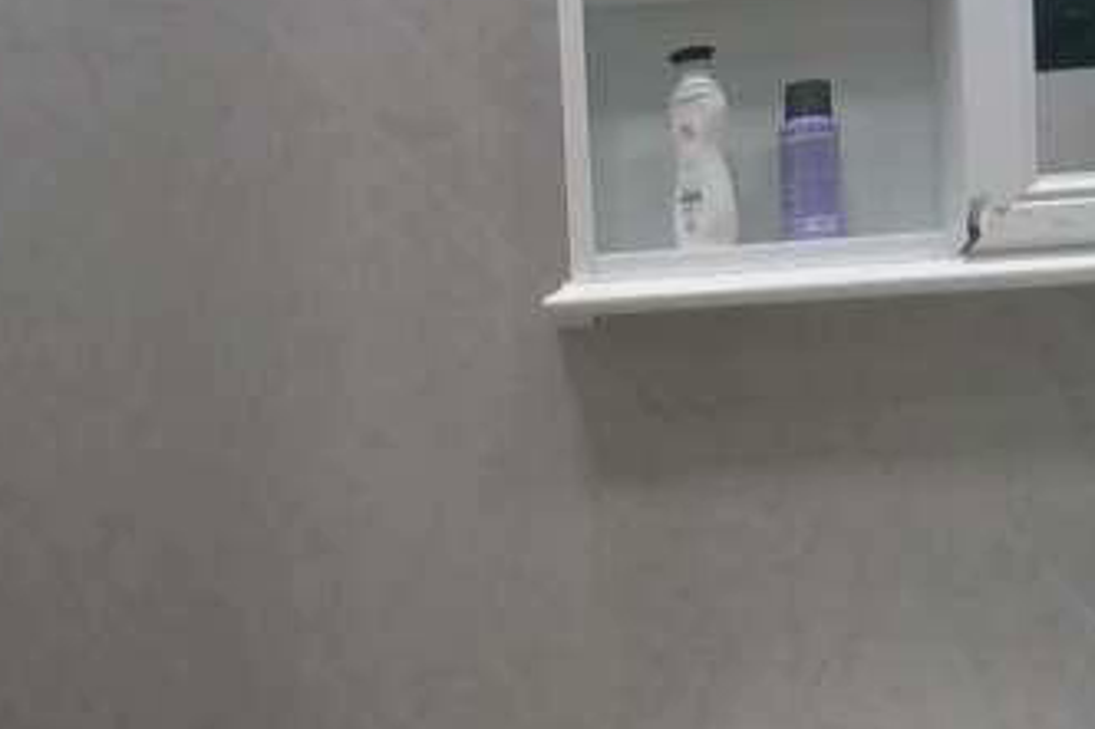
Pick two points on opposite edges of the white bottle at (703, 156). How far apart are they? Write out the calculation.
True size ≈ 13.5 cm
Edge pixels: (700, 47), (706, 245)
Size in pixels = √((706 − 700)² + (245 − 47)²) = 198 px
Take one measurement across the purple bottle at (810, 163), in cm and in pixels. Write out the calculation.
True size ≈ 11.2 cm
Edge pixels: (807, 80), (814, 235)
Size in pixels = √((814 − 807)² + (235 − 80)²) = 155 px
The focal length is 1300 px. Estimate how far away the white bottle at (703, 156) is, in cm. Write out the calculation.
Distance = focal length × true size ÷ size in pixels = 1300 × 13.5 ÷ 198 = 88.6 cm
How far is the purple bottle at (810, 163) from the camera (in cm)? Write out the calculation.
Distance = focal length × true size ÷ size in pixels = 1300 × 11.2 ÷ 155 = 93.9 cm
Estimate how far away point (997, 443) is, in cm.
99.6
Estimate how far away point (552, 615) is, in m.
1.052
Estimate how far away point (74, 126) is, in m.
1.060
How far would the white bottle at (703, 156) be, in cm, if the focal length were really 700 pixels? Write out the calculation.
Distance = focal length × true size ÷ size in pixels = 700 × 13.5 ÷ 198 = 47.7 cm
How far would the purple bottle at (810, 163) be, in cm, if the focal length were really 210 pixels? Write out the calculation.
Distance = focal length × true size ÷ size in pixels = 210 × 11.2 ÷ 155 = 15.2 cm
